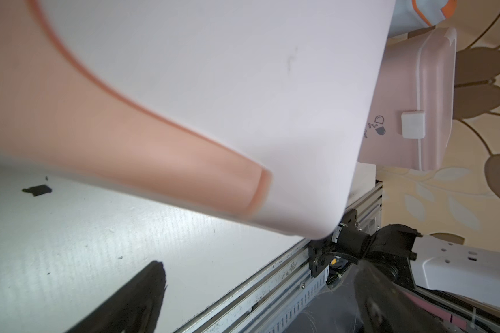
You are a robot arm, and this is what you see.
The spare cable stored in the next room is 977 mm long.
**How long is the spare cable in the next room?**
977 mm

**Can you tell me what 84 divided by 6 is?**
14

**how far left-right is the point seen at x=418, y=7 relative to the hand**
Right: 208 millimeters

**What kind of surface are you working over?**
A white tabletop with metal rails along its edge

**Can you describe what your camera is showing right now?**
A large white and peach-coloured plastic object fills much of the view above a white surface, with a pale pink container, a metal rail, part of a robot arm and a leaf-patterned backdrop off to the right.

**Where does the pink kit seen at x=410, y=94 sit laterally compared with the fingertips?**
Right: 245 millimeters

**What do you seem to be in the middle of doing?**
Probably reaching for or handling a plastic container

